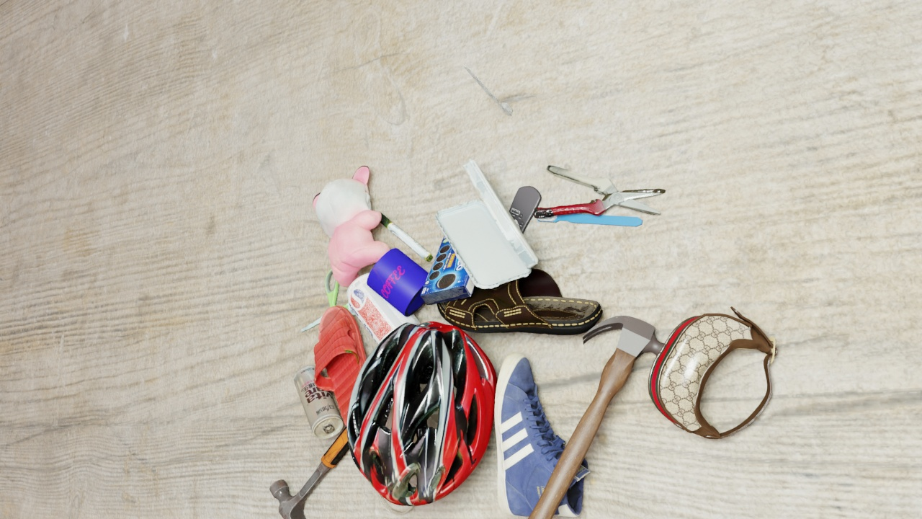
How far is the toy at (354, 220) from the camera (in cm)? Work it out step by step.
Opposite edges: (329, 182), (357, 276)
Actual size parallel to the image plane ≈ 17.7 cm
Size in pixels = √((357 − 329)² + (276 − 182)²) = 98 px
Focal length ≈ 660 px
Depth = focal length × actual size ÷ size in pixels = 660 × 17.7 ÷ 98 = 119.2 cm
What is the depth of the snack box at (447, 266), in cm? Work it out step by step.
Opposite edges: (444, 237), (444, 302)
Actual size parallel to the image plane ≈ 10.3 cm
Size in pixels = 302 − 237 = 65 px
Depth = focal length × actual size ÷ size in pixels = 660 × 10.3 ÷ 65 = 104.6 cm
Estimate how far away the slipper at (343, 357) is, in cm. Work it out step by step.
Opposite edges: (336, 305), (344, 423)
Actual size parallel to the image plane ≈ 20.3 cm
Size in pixels = √((344 − 336)² + (423 − 305)²) = 118 px
Depth = focal length × actual size ÷ size in pixels = 660 × 20.3 ÷ 118 = 113.5 cm
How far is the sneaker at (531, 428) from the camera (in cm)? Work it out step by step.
Opposite edges: (520, 354), (527, 516)
Actual size parallel to the image plane ≈ 23.0 cm
Size in pixels = √((527 − 520)² + (516 − 354)²) = 162 px
Depth = focal length × actual size ÷ size in pixels = 660 × 23.0 ÷ 162 = 93.7 cm
